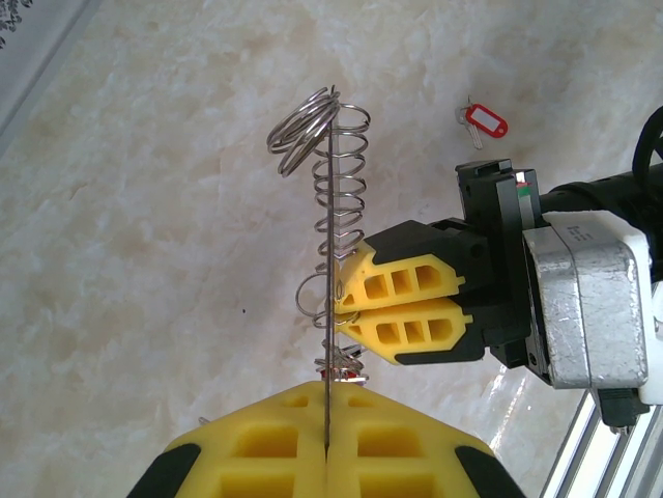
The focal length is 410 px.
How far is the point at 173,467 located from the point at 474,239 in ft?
0.477

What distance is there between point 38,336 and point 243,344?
0.238 metres

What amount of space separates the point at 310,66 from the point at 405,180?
0.178 metres

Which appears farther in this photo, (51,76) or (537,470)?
(51,76)

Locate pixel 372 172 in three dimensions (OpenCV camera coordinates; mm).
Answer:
(53, -87, 448)

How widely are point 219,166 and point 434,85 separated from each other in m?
0.262

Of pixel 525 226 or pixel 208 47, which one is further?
pixel 208 47

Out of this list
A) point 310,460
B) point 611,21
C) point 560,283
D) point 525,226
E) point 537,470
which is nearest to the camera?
point 310,460

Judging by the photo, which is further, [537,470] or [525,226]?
[537,470]

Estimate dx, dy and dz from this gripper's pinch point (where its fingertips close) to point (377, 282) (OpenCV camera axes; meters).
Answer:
(0.023, -0.020, 0.093)

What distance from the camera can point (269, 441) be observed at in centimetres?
7.4

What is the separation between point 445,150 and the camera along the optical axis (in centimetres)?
44.5

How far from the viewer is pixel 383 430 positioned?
7.2 cm

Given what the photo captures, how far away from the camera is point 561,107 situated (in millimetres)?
440

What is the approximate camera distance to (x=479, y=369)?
402mm

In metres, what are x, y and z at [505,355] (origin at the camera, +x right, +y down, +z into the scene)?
(0.091, 0.052, 0.205)

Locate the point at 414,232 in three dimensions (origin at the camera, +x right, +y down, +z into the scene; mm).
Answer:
(42, -9, 190)

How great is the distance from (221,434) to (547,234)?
4.48 inches

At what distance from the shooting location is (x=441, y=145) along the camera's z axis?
0.446 m

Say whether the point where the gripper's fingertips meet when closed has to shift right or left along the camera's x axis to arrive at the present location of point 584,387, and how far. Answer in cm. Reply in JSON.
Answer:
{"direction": "right", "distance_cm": 7.4}

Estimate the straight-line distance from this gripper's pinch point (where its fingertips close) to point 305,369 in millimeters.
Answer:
337

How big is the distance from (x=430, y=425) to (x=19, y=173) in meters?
0.589

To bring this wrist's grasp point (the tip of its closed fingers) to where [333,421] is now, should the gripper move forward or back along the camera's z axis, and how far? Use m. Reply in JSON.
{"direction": "back", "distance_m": 0.022}

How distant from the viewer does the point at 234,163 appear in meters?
0.466

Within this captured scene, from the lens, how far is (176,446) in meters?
0.064

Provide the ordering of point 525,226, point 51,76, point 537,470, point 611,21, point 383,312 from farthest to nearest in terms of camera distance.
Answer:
point 51,76, point 611,21, point 537,470, point 383,312, point 525,226

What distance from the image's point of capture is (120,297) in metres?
0.452
